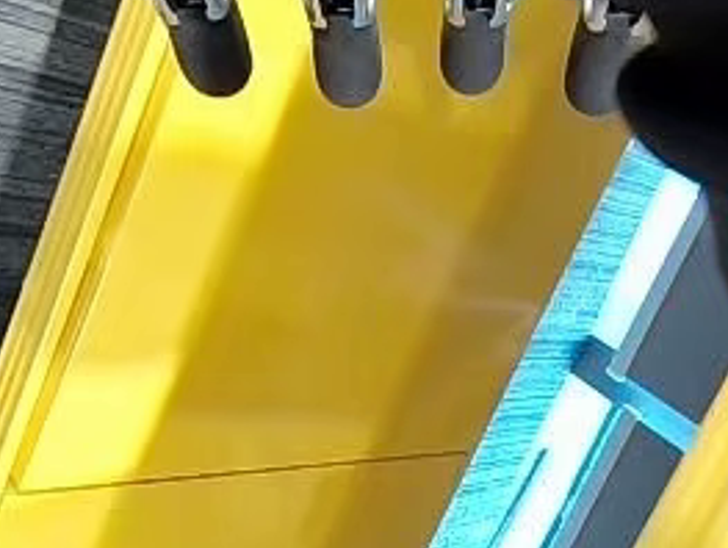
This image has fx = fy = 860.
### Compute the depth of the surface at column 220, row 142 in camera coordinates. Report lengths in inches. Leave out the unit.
21.5

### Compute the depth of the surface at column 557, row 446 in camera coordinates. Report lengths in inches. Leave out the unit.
52.8

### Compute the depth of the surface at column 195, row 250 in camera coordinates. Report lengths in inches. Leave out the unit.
22.5

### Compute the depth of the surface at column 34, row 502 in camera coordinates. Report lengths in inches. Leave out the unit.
22.8

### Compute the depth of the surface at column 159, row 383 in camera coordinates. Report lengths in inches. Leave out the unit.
23.6

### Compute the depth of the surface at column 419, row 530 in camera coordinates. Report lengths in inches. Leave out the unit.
36.2

